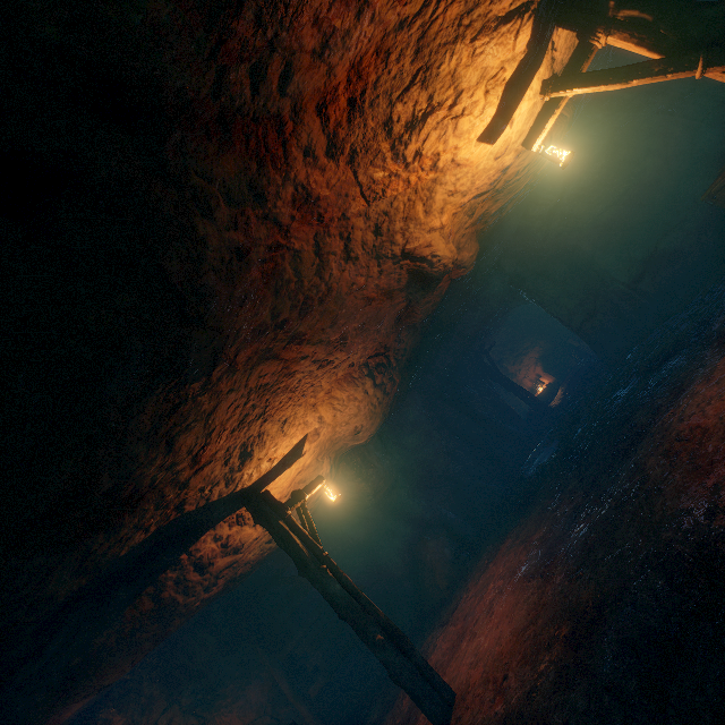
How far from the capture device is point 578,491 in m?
7.13

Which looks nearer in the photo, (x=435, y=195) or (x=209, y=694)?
(x=435, y=195)

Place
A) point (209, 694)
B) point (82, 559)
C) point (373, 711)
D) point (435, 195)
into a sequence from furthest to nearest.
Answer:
point (209, 694) > point (373, 711) > point (435, 195) > point (82, 559)

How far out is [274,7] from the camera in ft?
7.32

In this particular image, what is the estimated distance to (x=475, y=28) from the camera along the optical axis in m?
3.85

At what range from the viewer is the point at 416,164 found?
5.12 meters

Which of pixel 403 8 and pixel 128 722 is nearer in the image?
pixel 403 8

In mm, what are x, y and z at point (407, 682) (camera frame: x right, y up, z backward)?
(694, -4966, -5625)

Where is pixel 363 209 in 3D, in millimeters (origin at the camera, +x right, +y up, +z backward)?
(8, 2210, -5219)

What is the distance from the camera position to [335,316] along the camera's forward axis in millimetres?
6562

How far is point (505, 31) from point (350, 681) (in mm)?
16625

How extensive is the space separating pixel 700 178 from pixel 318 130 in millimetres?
11395

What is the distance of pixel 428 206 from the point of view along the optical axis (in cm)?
604

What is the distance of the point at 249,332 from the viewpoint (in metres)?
4.96

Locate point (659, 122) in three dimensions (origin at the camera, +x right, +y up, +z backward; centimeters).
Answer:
(805, 649, -981)

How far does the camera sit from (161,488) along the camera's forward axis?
4.84 meters

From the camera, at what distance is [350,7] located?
282 cm

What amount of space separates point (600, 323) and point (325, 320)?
33.4 ft

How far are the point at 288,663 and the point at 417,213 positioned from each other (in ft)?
48.3

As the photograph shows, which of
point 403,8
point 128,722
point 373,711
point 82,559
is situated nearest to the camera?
point 403,8

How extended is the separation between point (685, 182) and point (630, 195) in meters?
1.37

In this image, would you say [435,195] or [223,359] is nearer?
[223,359]

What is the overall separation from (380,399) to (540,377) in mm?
15552
